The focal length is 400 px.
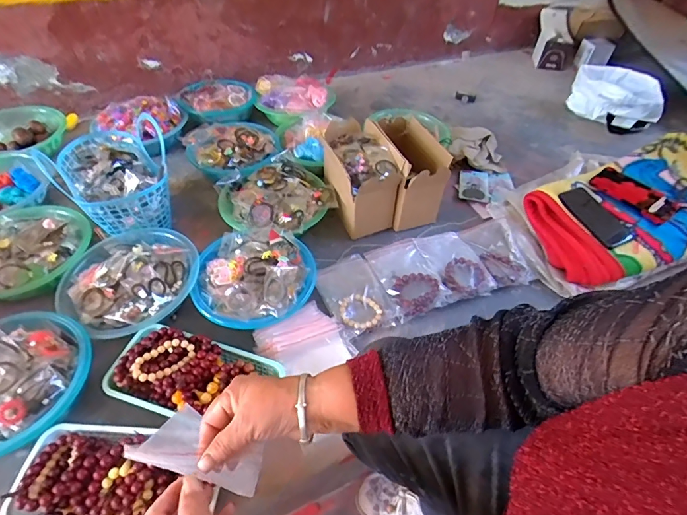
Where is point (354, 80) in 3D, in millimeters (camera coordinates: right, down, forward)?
(41, -652, 1473)

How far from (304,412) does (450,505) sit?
20.9cm

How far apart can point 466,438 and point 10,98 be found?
4.709 feet

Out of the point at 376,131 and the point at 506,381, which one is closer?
the point at 506,381

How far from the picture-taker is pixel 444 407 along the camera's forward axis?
365mm

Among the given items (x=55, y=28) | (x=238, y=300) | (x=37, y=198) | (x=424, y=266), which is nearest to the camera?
(x=238, y=300)

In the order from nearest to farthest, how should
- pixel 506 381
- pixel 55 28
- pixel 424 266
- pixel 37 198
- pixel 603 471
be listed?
1. pixel 603 471
2. pixel 506 381
3. pixel 424 266
4. pixel 37 198
5. pixel 55 28

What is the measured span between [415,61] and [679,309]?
1611 mm

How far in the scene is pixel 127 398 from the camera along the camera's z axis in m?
0.637

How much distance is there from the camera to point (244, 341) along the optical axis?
75.7cm

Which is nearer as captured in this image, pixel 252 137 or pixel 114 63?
pixel 252 137

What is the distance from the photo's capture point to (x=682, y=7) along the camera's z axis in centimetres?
162.0

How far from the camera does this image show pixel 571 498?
24.9 cm

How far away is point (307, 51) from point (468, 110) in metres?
0.601

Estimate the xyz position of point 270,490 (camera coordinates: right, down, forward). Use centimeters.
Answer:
(-11.1, 35.7, 63.1)

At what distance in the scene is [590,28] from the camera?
5.010 feet

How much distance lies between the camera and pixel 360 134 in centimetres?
93.2

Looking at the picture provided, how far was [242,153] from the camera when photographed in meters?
0.991

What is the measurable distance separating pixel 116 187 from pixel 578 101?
1355 mm

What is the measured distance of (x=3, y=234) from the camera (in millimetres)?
803

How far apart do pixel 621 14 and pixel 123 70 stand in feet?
5.845

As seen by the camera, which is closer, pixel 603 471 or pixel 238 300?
pixel 603 471

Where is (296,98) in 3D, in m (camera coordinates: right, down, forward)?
(-0.134, -0.463, 1.170)
